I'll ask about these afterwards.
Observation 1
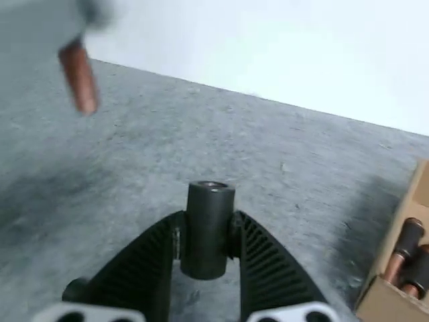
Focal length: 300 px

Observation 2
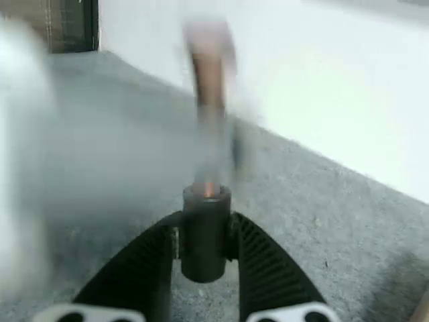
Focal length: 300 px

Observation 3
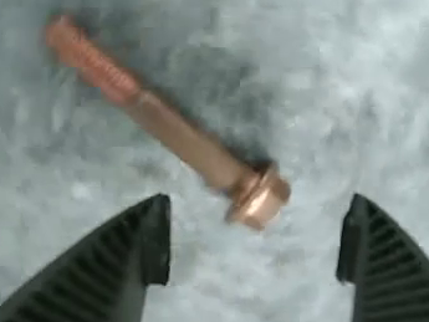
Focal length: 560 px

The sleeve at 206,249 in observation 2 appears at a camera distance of 117 millimetres.
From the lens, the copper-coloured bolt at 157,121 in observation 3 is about 146 millimetres away.
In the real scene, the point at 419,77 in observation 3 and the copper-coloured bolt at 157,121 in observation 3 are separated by 68 millimetres, point to point.
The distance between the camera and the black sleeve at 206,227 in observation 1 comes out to 116 millimetres.
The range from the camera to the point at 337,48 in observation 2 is 417 millimetres.
